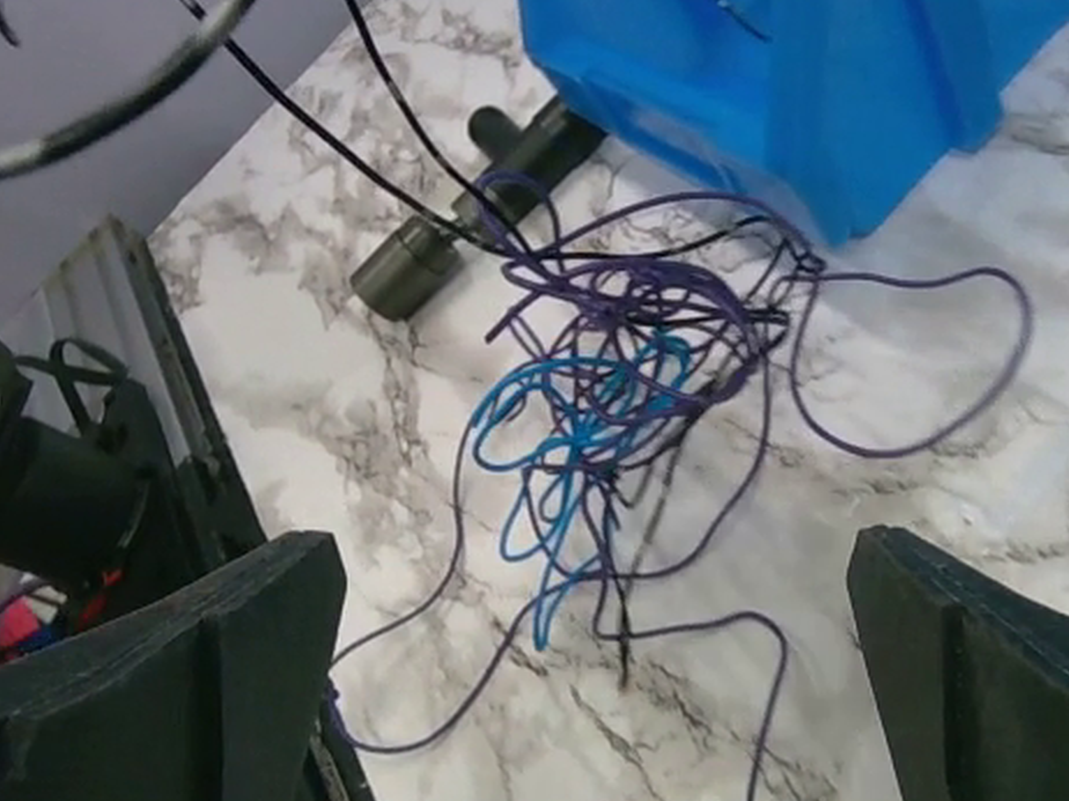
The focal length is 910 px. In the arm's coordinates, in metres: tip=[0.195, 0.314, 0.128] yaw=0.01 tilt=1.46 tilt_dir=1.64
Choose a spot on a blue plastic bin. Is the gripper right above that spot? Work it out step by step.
Blue plastic bin: at (801, 68)
Going straight down, the gripper lands at: (819, 721)
Error right in the image ≈ 0.041 m
Error up in the image ≈ 0.136 m
Image right, in the arm's axes = (cos(yaw), sin(yaw)) = (cos(0.01), sin(0.01)) = (1.000, 0.010)
Image up, in the arm's axes = (-sin(yaw), cos(yaw)) = (-0.010, 1.000)
Move = error right × image right + error up × image up = 0.041 × (1.000, 0.010) + 0.136 × (-0.010, 1.000) = (0.040, 0.136) m
Goal = tip + move = (0.195, 0.314) + (0.040, 0.136) = (0.235, 0.450) m
Length of the move = √(0.040² + 0.136²) = 0.142 m
Lined up (within 0.02 m)? 0.142 ≥ 0.02, so no
